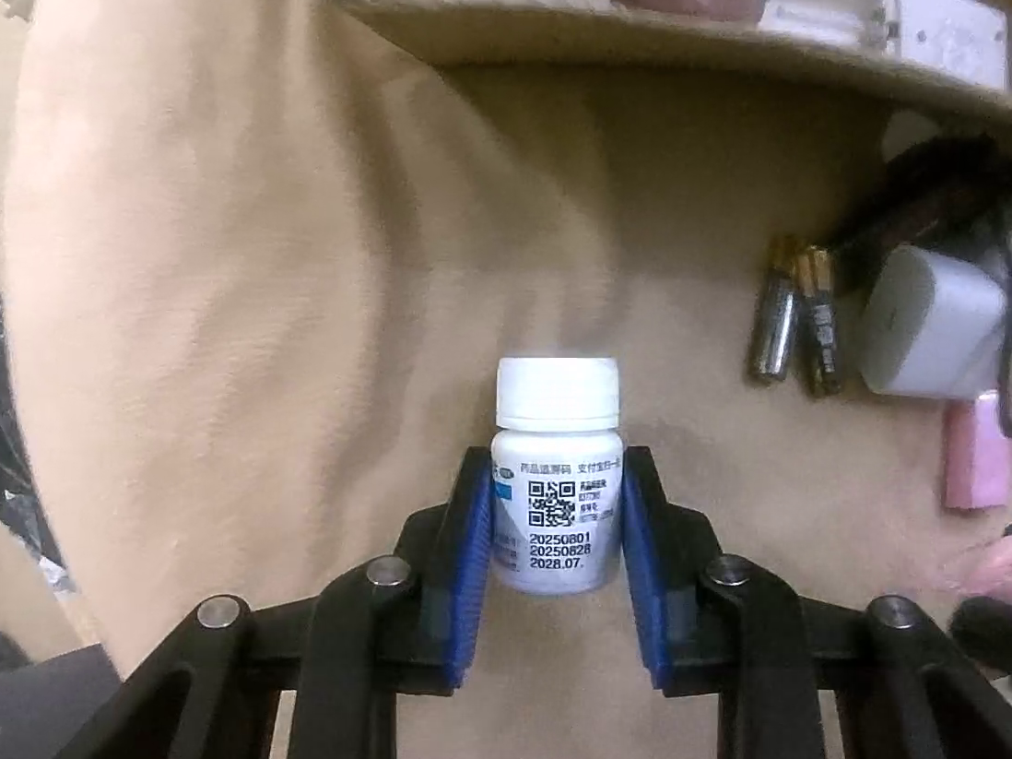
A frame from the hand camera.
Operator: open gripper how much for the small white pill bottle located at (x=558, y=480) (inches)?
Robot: Approximately 1.0 inches.
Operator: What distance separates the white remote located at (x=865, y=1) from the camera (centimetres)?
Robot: Approximately 14.5 centimetres.
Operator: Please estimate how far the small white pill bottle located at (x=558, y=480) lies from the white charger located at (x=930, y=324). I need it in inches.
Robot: Approximately 4.2 inches.
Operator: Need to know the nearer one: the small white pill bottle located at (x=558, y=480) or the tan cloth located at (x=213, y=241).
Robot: The small white pill bottle.
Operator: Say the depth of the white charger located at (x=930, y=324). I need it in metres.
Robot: Approximately 0.129 metres.
